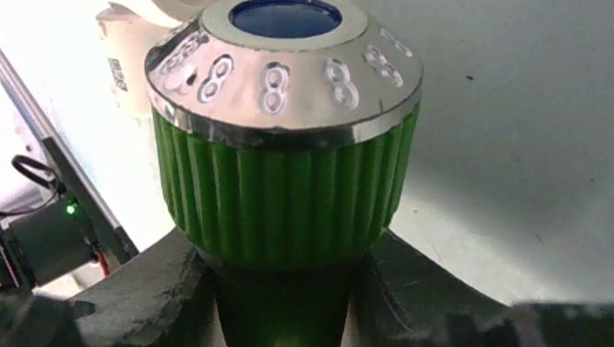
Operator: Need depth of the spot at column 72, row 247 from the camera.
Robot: Somewhere near 50.3 centimetres.
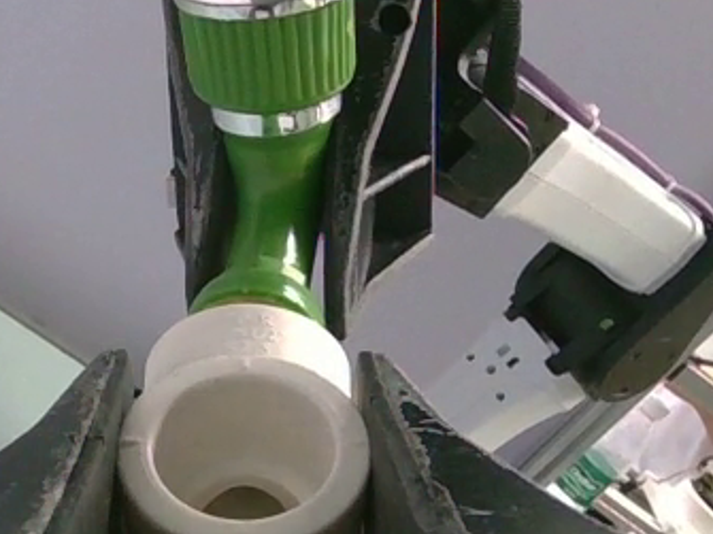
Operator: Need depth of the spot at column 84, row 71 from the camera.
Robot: Somewhere near 82.3 centimetres.
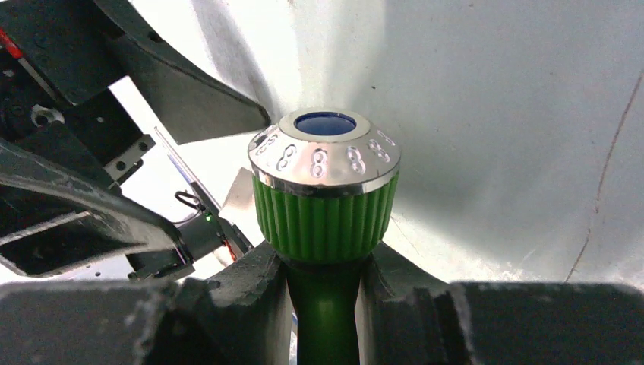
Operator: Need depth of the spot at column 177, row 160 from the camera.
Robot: Somewhere near 64.7 centimetres.
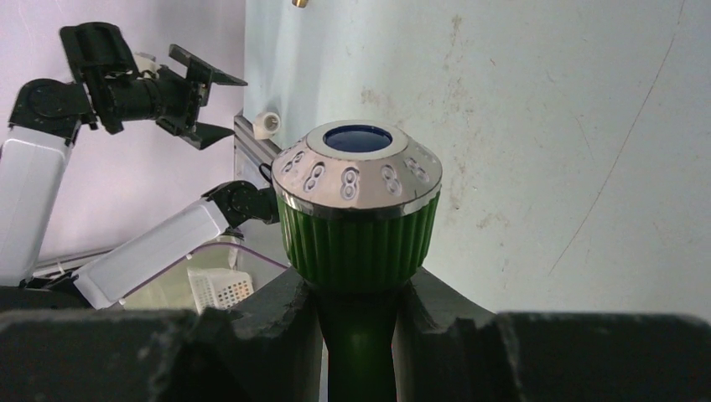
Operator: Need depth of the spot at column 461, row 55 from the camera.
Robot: Somewhere near 33.6 centimetres.
